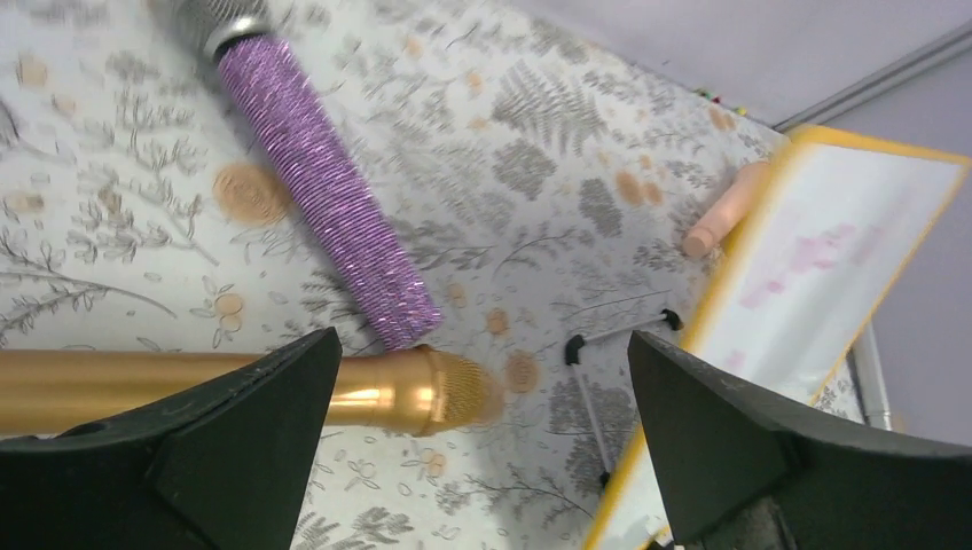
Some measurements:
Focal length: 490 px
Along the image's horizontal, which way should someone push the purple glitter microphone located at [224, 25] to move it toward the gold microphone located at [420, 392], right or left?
right

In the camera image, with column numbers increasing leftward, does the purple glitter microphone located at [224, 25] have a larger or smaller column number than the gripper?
larger

